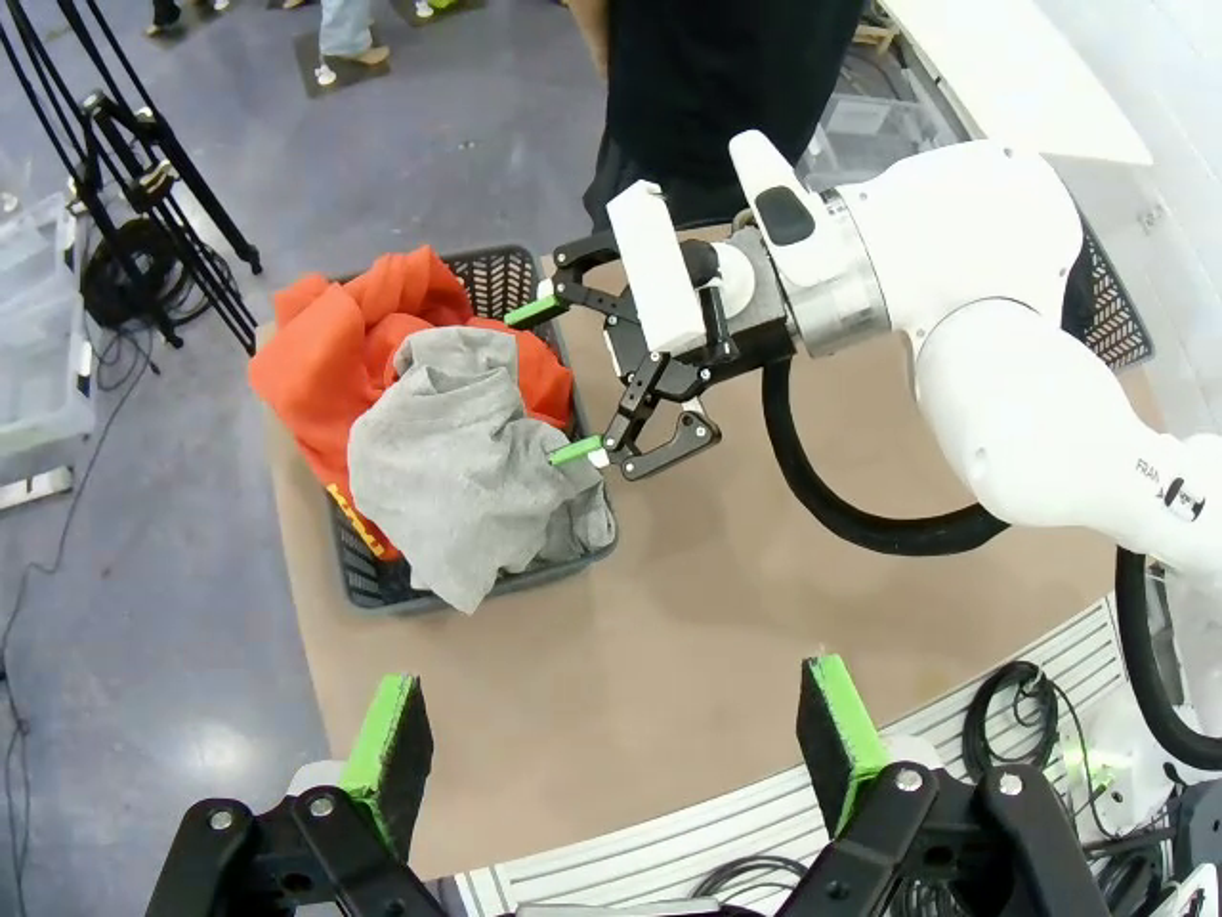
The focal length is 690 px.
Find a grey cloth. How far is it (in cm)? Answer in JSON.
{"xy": [451, 476], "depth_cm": 44.2}
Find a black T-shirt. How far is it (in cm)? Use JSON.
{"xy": [707, 71], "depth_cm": 76.7}
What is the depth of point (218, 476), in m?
1.494
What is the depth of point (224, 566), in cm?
143.2
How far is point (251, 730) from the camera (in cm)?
132.5
